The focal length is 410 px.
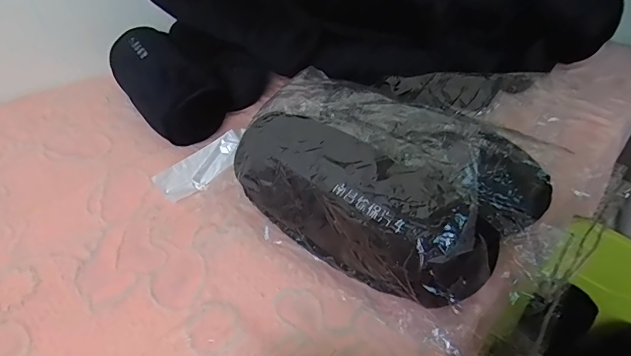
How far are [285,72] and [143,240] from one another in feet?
1.315

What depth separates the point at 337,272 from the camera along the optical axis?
441 mm

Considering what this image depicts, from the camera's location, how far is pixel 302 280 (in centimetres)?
44.5

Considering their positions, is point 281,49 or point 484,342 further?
point 281,49

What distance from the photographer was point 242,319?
0.407 metres

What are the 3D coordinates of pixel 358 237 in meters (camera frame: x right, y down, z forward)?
(0.042, 0.058, 0.396)

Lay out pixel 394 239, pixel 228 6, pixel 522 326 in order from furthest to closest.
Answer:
1. pixel 228 6
2. pixel 522 326
3. pixel 394 239

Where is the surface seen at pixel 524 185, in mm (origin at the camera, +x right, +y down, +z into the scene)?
(225, 9, 437)

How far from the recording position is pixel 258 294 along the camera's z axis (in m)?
0.434

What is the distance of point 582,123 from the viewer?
74.1 centimetres

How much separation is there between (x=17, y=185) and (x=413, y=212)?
1.698ft

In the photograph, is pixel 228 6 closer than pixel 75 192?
No

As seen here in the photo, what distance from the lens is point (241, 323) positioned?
402 mm

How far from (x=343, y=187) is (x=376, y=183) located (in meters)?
0.038

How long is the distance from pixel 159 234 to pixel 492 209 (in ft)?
1.273

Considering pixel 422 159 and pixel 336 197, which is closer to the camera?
pixel 336 197

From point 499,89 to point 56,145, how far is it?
631 millimetres

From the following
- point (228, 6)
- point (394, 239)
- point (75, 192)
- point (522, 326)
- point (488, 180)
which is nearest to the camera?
point (394, 239)

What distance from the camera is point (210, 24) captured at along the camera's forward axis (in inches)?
27.64

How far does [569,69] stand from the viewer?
2.779 ft

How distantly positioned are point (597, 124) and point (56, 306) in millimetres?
882

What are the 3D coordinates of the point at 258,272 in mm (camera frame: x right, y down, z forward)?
(-63, 105, 454)

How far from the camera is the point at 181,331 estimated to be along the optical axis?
393 mm
